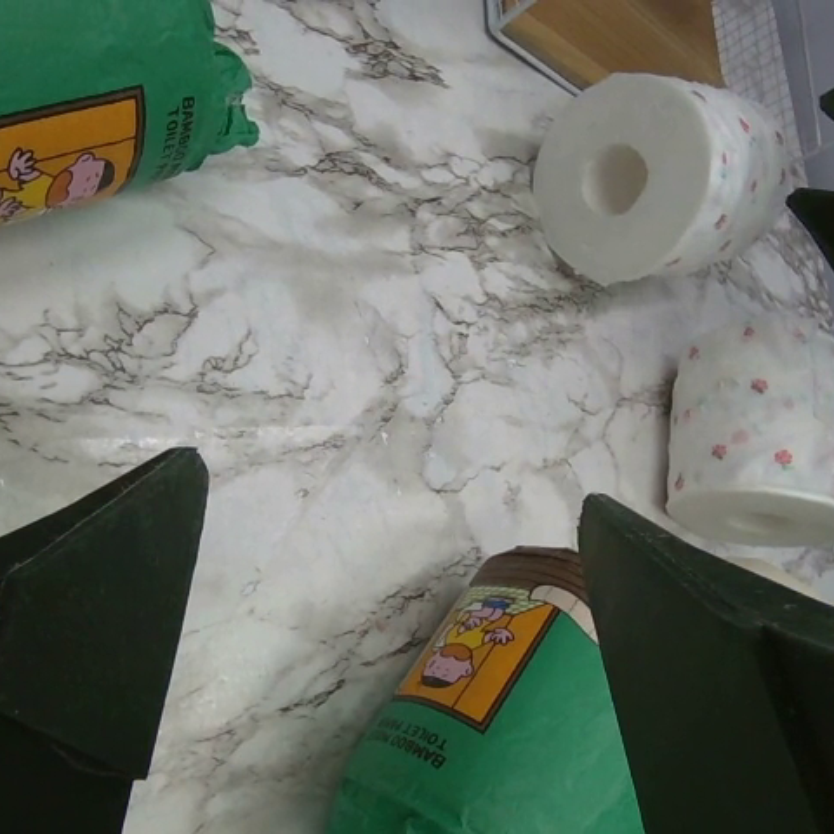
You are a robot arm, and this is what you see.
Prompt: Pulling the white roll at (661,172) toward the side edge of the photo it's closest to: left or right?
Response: Right.

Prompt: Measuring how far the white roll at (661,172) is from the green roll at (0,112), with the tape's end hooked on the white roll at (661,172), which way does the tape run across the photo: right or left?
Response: Left.

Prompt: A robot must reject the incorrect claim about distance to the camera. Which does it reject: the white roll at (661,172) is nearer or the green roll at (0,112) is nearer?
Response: The white roll is nearer.

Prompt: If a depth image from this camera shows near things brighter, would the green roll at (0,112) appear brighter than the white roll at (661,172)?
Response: Yes.

